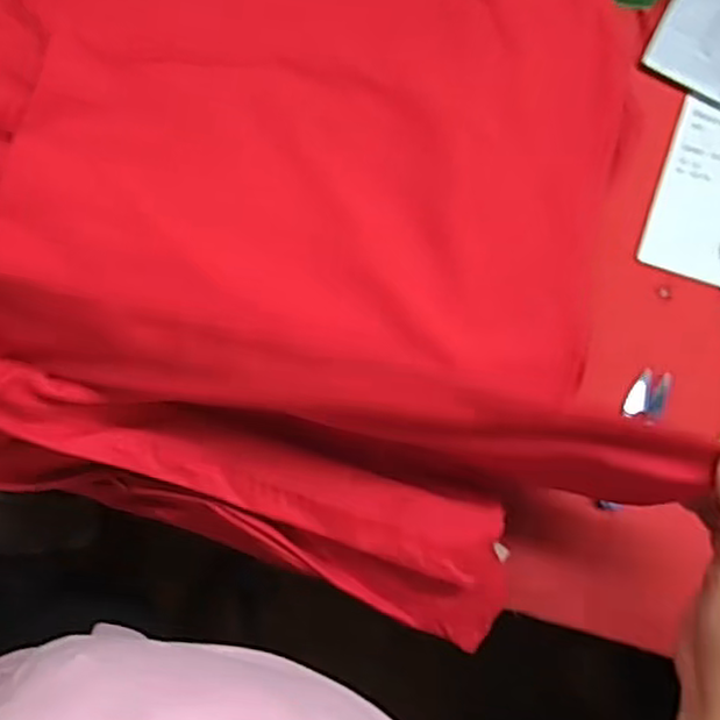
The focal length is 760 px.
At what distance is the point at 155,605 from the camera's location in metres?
1.197

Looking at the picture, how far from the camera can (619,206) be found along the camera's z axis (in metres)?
0.603

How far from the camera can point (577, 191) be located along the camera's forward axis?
57.6 centimetres

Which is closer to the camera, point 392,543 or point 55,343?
point 55,343

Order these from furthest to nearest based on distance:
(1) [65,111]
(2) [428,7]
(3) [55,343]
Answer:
(2) [428,7] → (1) [65,111] → (3) [55,343]

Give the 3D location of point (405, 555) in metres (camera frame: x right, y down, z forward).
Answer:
(0.025, 0.129, 0.505)

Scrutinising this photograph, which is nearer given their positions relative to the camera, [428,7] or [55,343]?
[55,343]

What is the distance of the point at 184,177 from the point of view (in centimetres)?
52.3

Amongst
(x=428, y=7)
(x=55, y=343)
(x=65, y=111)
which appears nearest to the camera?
(x=55, y=343)

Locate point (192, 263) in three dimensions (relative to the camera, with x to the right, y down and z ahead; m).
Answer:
(-0.118, -0.066, 0.514)

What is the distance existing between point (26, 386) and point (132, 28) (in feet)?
0.905

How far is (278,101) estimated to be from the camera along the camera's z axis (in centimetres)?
54.6

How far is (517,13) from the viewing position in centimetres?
56.1

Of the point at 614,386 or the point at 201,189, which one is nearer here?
the point at 201,189

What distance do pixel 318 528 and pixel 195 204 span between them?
23.7 centimetres

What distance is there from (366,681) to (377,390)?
87.7 cm

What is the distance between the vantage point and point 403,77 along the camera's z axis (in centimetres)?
55.4

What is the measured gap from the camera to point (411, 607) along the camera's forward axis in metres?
0.532

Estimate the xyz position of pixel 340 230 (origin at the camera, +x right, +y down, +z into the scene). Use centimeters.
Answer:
(-1.8, -8.7, 53.2)

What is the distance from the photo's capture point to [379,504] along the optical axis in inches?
19.92

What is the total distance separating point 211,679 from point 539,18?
18.75 inches

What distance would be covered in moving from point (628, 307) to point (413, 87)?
0.734 ft

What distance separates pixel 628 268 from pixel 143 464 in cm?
38.2
